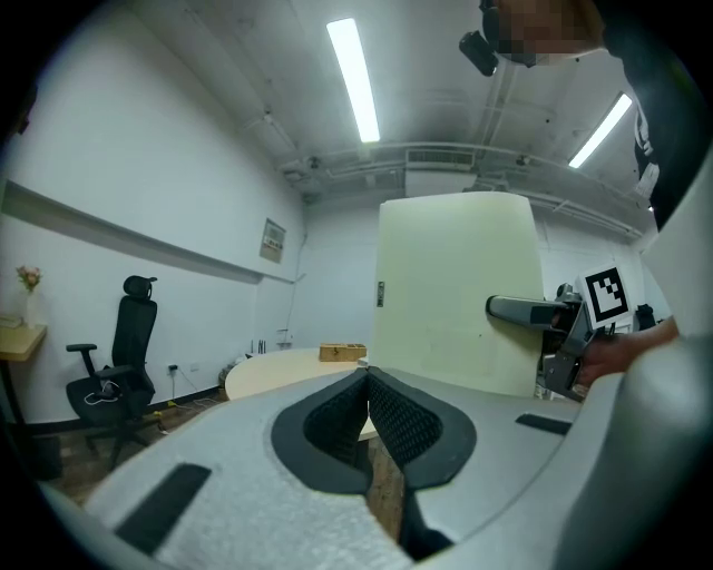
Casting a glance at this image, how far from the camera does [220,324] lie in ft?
4.962

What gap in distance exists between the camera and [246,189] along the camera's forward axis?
5.311 feet

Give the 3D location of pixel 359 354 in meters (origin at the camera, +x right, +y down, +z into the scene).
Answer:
(0.001, 0.455, 1.049)

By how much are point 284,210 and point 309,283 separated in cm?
122.0

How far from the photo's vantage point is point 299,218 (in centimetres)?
275.8

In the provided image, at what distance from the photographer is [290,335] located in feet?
8.339

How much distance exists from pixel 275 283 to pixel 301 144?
201.1 cm

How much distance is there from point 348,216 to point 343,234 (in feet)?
1.099

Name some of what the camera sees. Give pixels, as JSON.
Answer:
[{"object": "binder", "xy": [457, 295]}]

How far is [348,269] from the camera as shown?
8.588 feet

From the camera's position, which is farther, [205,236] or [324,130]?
[324,130]

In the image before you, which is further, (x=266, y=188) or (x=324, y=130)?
(x=266, y=188)

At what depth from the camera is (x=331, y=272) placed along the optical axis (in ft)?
8.750

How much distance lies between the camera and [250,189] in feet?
5.464

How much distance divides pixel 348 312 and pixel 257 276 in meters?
1.387

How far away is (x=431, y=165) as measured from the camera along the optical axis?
1.769 metres

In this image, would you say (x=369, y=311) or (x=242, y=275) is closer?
(x=242, y=275)

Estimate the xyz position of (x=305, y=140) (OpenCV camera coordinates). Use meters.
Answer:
(-0.711, -1.928, 1.787)
